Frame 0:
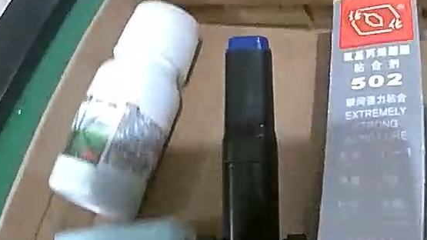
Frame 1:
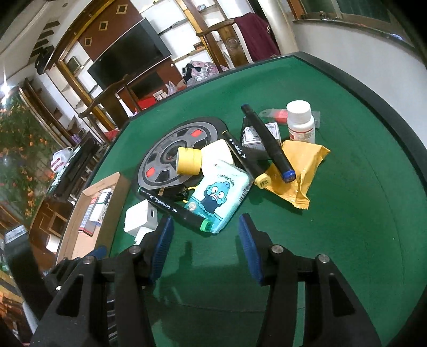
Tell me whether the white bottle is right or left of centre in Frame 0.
left
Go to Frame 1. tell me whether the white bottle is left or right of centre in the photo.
right
